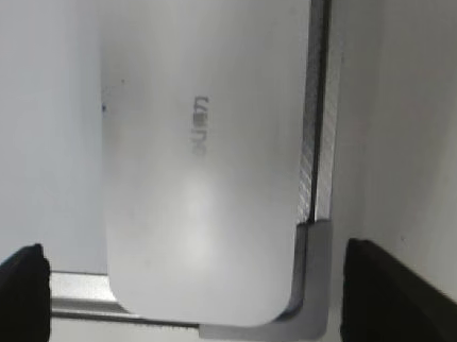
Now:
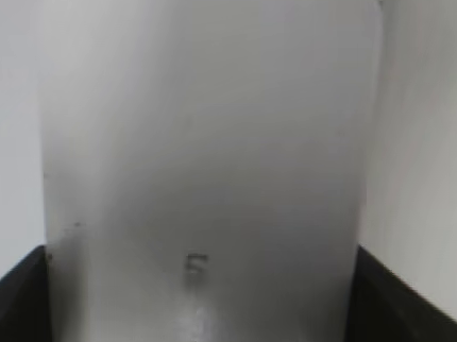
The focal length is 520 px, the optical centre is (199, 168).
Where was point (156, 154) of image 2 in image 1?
out of view
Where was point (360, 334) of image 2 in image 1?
on the gripper
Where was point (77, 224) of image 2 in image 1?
moved
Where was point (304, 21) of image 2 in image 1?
out of view
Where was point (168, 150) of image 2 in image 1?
out of view
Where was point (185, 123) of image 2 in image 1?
out of view
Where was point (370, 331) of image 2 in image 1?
on the gripper
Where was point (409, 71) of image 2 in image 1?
out of view
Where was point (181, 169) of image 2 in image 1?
out of view
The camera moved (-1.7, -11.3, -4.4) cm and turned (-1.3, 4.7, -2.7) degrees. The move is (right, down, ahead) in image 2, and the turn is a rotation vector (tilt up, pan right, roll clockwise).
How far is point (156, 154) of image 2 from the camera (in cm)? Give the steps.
Same point in image 1: out of view, so can't triangulate
Depth: about 9.8 cm
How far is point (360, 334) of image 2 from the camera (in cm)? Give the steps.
Same point in image 1: it moves with the camera, so can't triangulate
Depth: about 9.6 cm
